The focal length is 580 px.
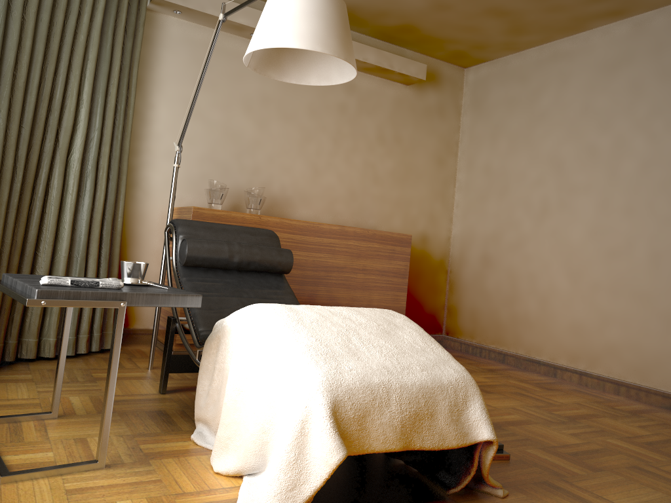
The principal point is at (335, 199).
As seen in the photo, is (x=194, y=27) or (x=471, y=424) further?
(x=194, y=27)

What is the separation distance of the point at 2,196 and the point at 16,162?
189mm

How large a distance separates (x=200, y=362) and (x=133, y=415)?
1.05ft

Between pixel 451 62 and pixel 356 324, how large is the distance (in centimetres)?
371

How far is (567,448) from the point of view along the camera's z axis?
238 cm

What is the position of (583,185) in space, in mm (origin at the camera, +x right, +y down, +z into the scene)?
(1728, -100, 4031)

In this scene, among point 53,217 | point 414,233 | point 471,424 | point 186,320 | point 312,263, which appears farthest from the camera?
point 414,233

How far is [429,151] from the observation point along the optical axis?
16.4 feet

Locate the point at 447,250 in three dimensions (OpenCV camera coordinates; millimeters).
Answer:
(984, 447, 5066)

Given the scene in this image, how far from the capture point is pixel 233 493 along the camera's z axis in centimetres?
164

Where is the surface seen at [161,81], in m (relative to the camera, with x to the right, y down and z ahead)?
(-1.15, -0.78, 3.83)

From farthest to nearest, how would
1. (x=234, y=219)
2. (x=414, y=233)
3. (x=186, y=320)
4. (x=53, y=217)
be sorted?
(x=414, y=233) > (x=234, y=219) > (x=53, y=217) > (x=186, y=320)

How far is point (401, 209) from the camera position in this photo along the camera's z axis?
482cm

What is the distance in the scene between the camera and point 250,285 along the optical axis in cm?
281

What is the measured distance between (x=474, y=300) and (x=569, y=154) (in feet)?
4.64

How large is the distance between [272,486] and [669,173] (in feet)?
10.3

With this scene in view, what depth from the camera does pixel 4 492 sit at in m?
1.50

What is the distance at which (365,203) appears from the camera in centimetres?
463

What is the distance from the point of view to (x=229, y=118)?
4.06 metres

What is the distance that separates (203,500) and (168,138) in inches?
106

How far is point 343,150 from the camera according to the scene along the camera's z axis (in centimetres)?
454

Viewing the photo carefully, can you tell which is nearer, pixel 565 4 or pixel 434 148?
pixel 565 4

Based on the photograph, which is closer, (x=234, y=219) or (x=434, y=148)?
(x=234, y=219)
